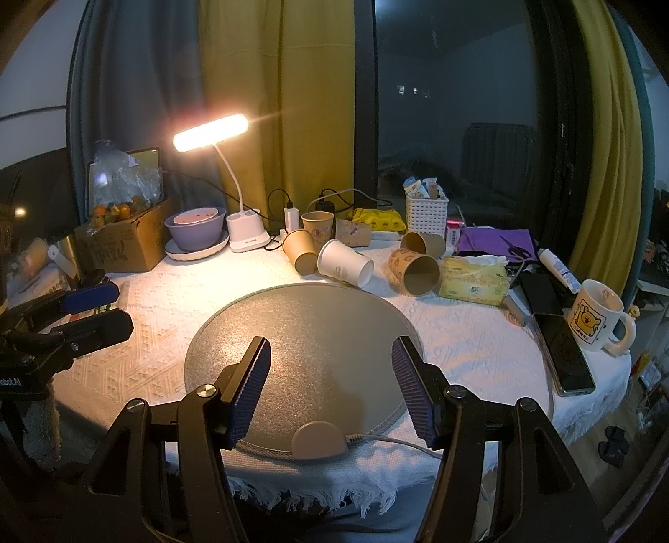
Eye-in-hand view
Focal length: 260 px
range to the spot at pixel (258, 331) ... 0.353 metres.
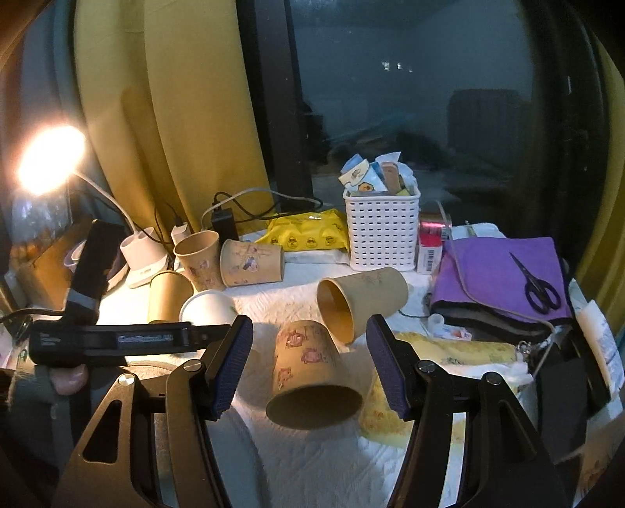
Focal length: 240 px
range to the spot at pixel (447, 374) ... 0.066 metres.
